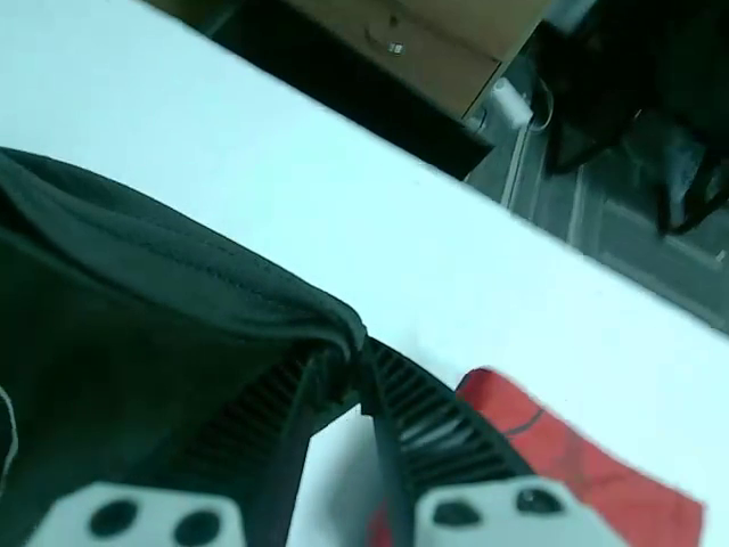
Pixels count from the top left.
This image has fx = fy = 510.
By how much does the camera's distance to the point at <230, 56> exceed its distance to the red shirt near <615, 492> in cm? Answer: Depth difference is 14.3 cm.
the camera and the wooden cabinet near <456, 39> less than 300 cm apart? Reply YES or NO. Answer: YES
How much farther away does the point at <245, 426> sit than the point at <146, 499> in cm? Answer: About 2.3 cm.
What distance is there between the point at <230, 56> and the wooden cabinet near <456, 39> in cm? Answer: Estimated: 84.1 cm.
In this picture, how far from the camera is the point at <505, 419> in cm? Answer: Depth: 26.3 cm.
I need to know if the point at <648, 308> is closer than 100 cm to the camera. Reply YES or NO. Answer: YES
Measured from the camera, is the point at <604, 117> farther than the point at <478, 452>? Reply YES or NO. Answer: YES
